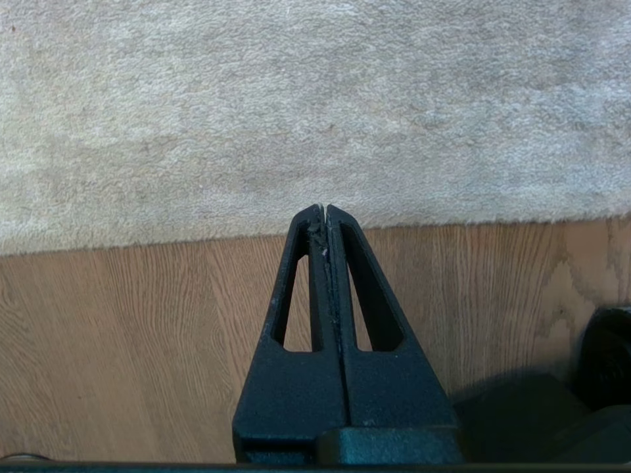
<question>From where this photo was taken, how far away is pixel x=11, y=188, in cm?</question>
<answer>44.4</answer>
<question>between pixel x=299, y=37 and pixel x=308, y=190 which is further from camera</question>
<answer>pixel x=308, y=190</answer>
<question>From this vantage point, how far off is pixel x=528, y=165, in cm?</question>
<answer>43.8</answer>
